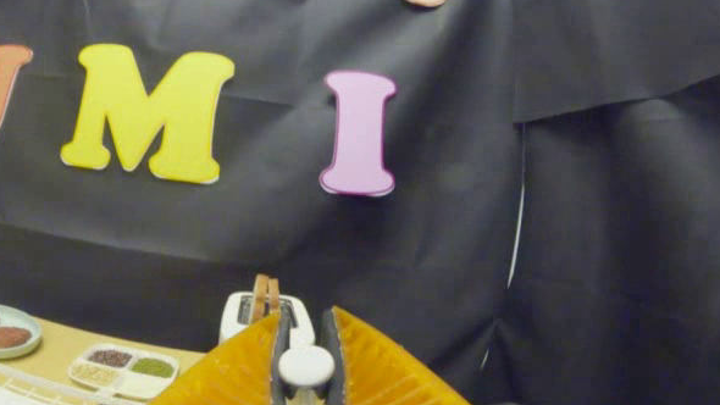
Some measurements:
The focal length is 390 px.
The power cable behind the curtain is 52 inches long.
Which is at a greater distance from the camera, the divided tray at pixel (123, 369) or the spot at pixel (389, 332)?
the spot at pixel (389, 332)
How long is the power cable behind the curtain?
52 inches
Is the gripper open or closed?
Mostly closed, around something white
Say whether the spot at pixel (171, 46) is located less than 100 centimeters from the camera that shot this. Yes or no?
yes
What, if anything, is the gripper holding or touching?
It seems to be holding a white, rounded object between its fingers.
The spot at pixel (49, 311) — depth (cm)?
62.2 centimeters
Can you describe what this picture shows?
A gripper with orange fingers is in front of a table with a toaster holding bread, a sectioned dish of small foods and a bowl, with colourful letters on a black cloth backdrop behind.
